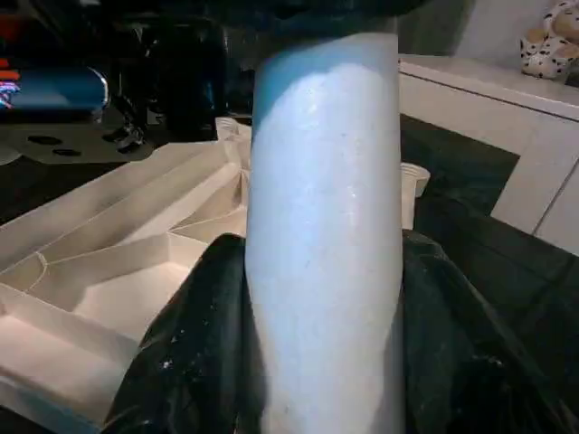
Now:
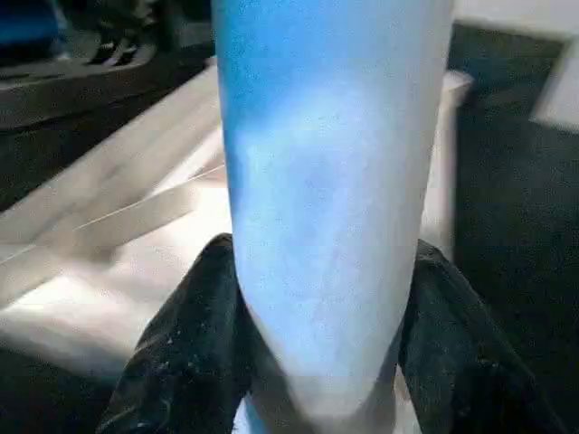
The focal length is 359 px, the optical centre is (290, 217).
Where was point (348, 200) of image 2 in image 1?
[345, 272]
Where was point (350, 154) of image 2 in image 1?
[350, 239]
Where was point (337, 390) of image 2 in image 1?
out of view
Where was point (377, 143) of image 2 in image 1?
[370, 234]
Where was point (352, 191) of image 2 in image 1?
[348, 266]
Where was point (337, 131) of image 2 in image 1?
[344, 223]
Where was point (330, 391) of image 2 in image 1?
out of view
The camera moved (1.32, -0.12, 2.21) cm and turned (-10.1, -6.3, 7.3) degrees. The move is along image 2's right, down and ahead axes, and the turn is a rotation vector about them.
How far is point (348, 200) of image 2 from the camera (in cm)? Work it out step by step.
Same point in image 1: (345, 272)
Lens distortion: small
Corrected for the turn = (345, 272) rotated by (10.1, 6.3, -7.3) degrees = (388, 199)
Parallax in x = 388 - 348 = 40 px
Pixels from centre = 388 - 290 = 98 px
Depth = (focal length · move right - pixels from centre · move ahead) / parallax = (359 · 1.32 - 98 · 2.21) / 40 = (473.88 - 216.58) / 40 = 257.3 / 40 = 6.4 cm
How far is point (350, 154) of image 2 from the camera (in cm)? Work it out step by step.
Same point in image 1: (350, 239)
Lens distortion: small
Corrected for the turn = (350, 239) rotated by (10.1, 6.3, -7.3) degrees = (390, 165)
Parallax in x = 390 - 350 = 40 px
Pixels from centre = 390 - 290 = 100 px
Depth = (focal length · move right - pixels from centre · move ahead) / parallax = (359 · 1.32 - 100 · 2.21) / 40 = (473.88 - 221) / 40 = 252.88 / 40 = 6.3 cm
